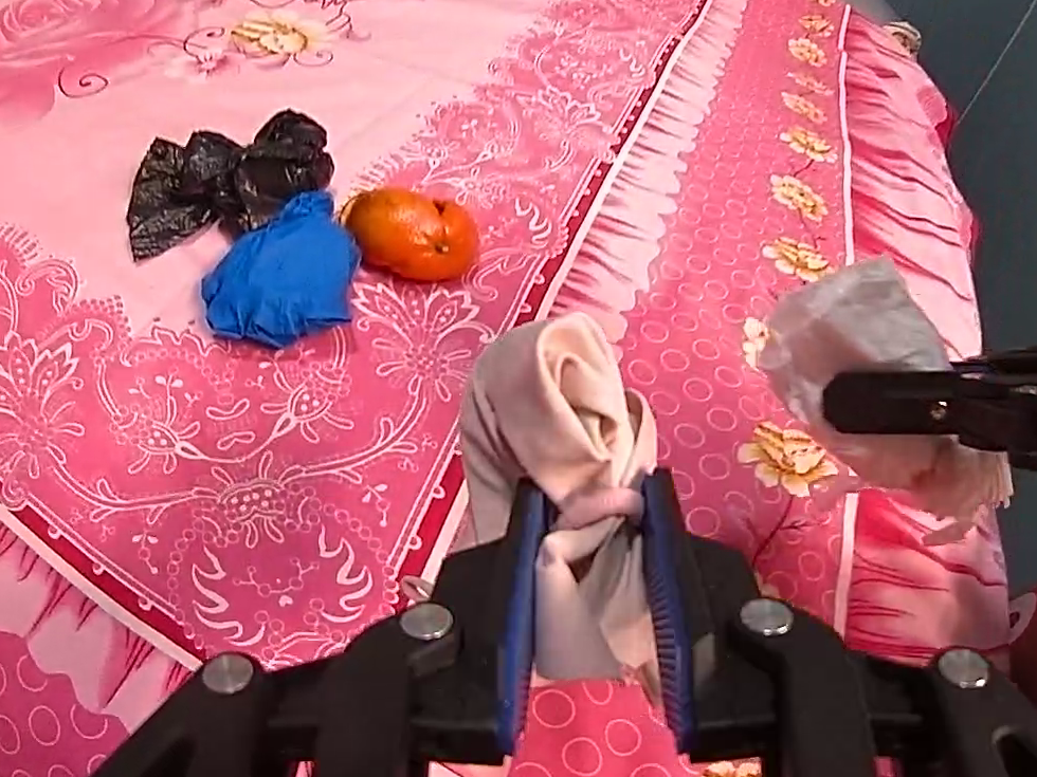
The distance between the lens and the pink floral bedspread at [377, 19] is 510 mm.
The true width of the orange mandarin peel at [412, 234] is 46 mm.
The z-distance from the camera to the crinkled black plastic bag at [225, 177] is 311 mm.
In the depth comparison of the crumpled blue plastic glove at [283, 274] and the orange mandarin peel at [412, 234], the closer one is the crumpled blue plastic glove.
The crumpled pale pink cloth wad at [563, 400] sits 116 mm from the camera.
The longest visible dimension of the orange mandarin peel at [412, 234] is 76 mm.
